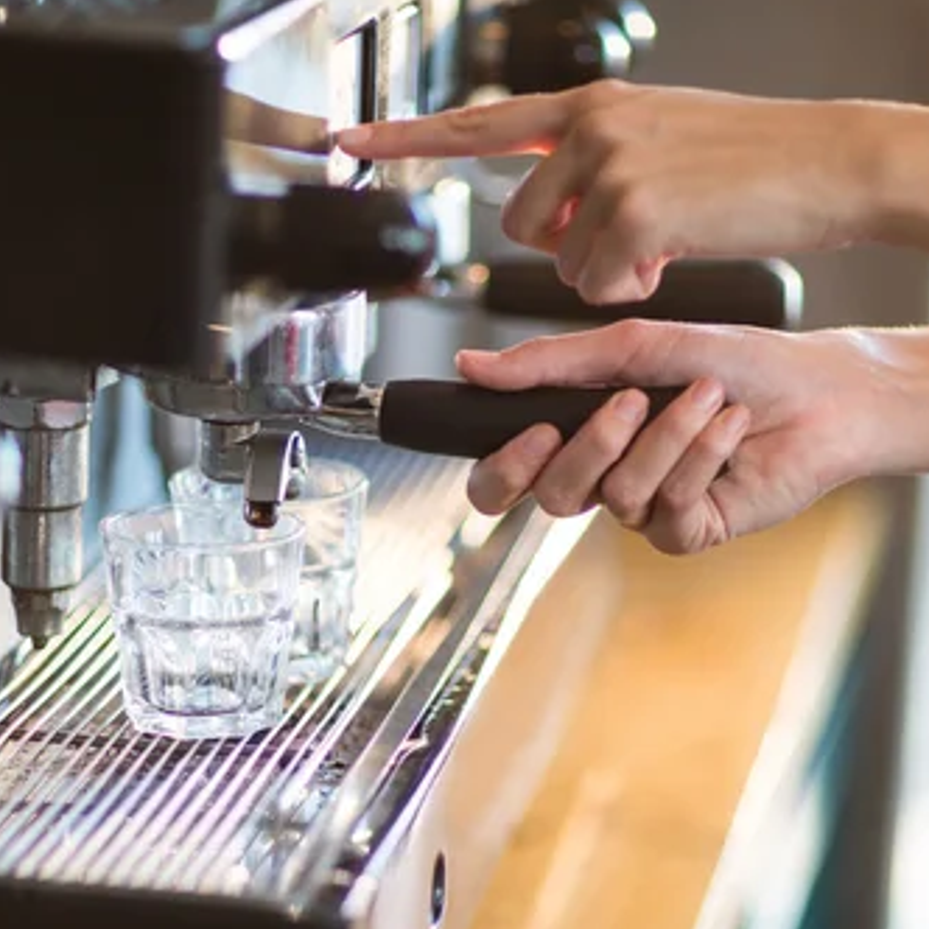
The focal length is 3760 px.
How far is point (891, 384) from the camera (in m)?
1.36
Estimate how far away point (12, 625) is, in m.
1.27
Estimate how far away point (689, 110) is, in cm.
117.5
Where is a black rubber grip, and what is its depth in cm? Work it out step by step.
Position in the image: (664, 306)
Opposite edges: (482, 292), (798, 295)
Apparent size = √((798 - 482)² + (295 - 292)²) = 316 px
Actual size ≈ 11.5 cm
Depth = focal length × actual size / apparent size = 3760 × 11.5 / 316 = 136.8 cm
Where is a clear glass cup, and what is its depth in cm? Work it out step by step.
Position in the image: (202, 617)
Opposite edges: (191, 507), (214, 737)
Apparent size = √((214 - 191)² + (737 - 507)²) = 231 px
Actual size ≈ 7.5 cm
Depth = focal length × actual size / apparent size = 3760 × 7.5 / 231 = 122.1 cm
